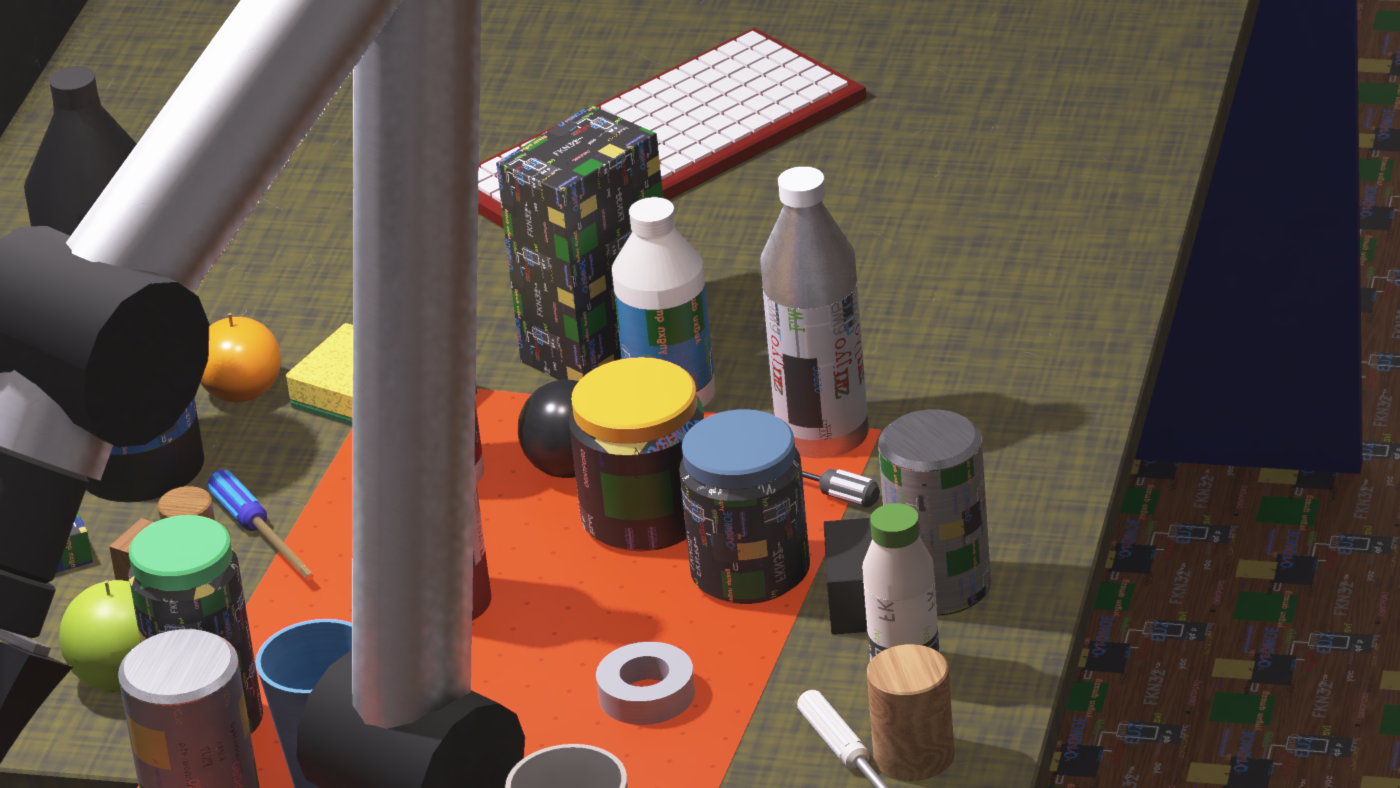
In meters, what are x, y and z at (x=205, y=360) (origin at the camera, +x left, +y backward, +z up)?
(0.267, -2.744, 0.018)

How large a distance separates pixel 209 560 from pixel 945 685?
0.462m

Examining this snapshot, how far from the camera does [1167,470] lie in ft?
15.776

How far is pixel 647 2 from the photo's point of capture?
3.967 metres

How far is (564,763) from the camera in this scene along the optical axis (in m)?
3.027

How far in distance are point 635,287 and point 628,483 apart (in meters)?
0.170

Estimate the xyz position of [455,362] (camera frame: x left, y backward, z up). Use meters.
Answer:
(0.140, -2.915, 0.018)

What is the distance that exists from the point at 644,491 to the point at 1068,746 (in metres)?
1.227

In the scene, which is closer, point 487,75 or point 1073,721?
point 487,75

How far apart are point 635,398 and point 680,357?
0.140m

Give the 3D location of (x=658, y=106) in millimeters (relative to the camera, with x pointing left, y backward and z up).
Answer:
(31, -3803, 215)

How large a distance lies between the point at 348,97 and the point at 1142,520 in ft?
3.777

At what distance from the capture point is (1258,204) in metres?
4.633

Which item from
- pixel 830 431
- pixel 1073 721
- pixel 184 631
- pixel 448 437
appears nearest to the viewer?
pixel 448 437

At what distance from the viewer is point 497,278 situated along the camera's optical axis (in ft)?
11.997

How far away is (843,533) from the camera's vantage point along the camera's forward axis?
329.0cm

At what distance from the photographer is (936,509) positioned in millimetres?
3228

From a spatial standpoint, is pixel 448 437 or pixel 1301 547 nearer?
pixel 448 437

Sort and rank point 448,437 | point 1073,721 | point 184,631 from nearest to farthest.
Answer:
point 448,437
point 184,631
point 1073,721

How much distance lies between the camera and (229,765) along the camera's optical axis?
10.286ft

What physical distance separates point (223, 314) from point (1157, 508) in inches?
53.66

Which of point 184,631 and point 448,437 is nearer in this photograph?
point 448,437

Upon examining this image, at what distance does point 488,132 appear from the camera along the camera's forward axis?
382.5 centimetres
